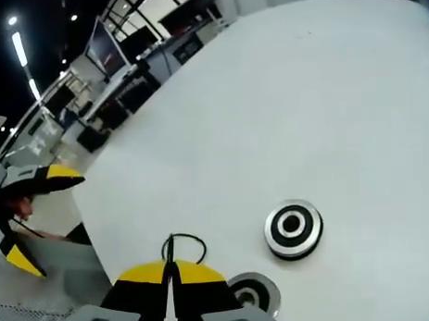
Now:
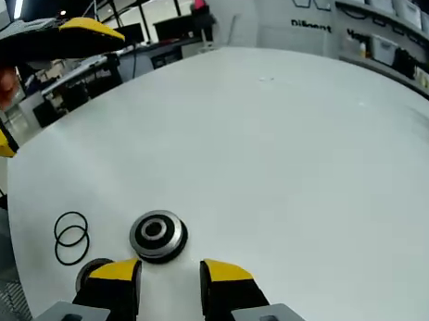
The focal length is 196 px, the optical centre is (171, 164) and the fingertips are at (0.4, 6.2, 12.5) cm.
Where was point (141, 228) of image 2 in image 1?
[277, 225]
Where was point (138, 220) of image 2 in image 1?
[270, 219]
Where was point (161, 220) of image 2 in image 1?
[297, 212]
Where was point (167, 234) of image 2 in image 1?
[307, 224]
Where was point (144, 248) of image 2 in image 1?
[288, 247]
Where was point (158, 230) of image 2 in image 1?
[297, 224]
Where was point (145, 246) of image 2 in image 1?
[288, 245]
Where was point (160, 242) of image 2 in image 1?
[304, 235]
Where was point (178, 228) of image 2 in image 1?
[316, 215]
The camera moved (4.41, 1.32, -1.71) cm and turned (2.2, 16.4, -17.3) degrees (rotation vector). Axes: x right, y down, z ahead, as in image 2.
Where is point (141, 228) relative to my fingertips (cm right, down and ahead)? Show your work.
In image 1: (277, 225)
Lens distortion: too large to triangulate
Depth by eye ≈ 14.4 cm
Right of the camera ≈ -2.3 cm
Down from the camera ≈ 4.9 cm
From the fingertips = (right, down, depth) - fingertips = (-2.3, 4.9, 14.4) - (0.4, 6.2, 12.5) = (-2.7, -1.3, 1.9) cm
Between the fingers? no
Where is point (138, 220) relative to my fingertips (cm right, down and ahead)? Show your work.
In image 1: (270, 219)
Lens distortion: too large to triangulate
Depth by eye ≈ 15.2 cm
Right of the camera ≈ -2.6 cm
Down from the camera ≈ 4.6 cm
From the fingertips = (right, down, depth) - fingertips = (-2.6, 4.6, 15.2) - (0.4, 6.2, 12.5) = (-3.0, -1.6, 2.7) cm
Between the fingers? no
